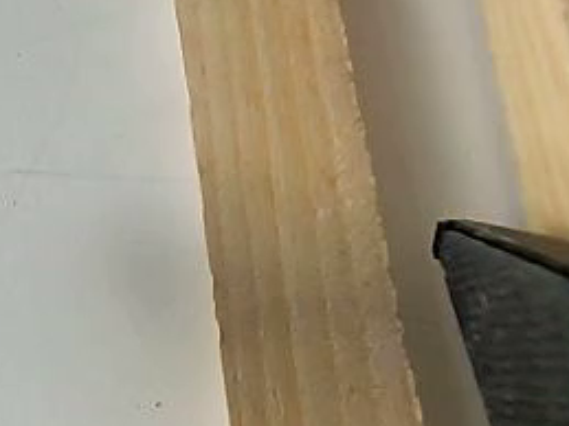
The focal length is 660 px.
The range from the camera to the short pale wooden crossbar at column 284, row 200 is 11 cm.
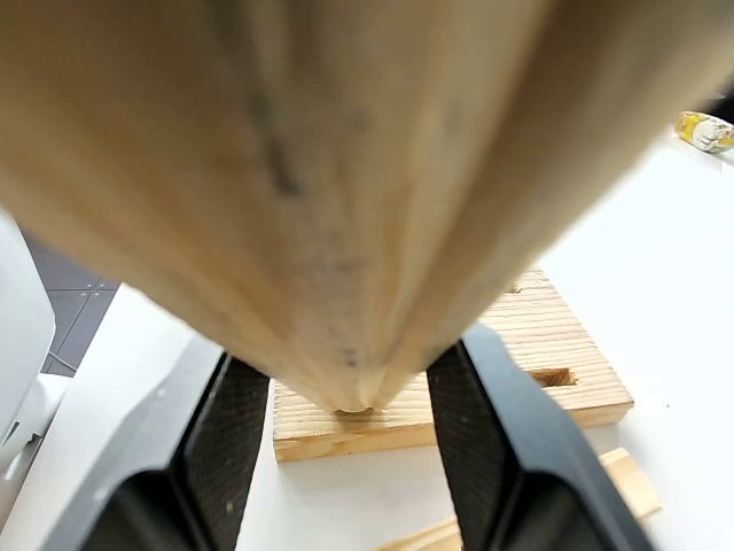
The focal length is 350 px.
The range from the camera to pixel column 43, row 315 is 21 cm.
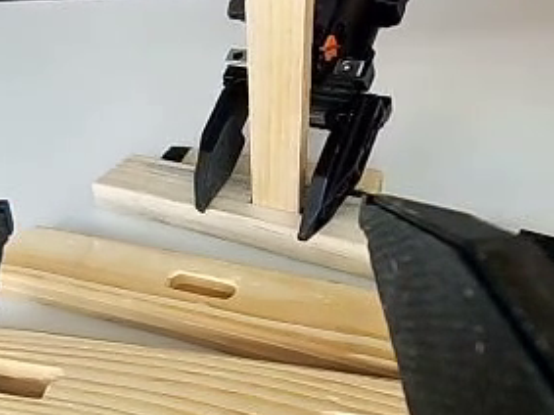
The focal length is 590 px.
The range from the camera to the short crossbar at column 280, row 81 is 27 cm.
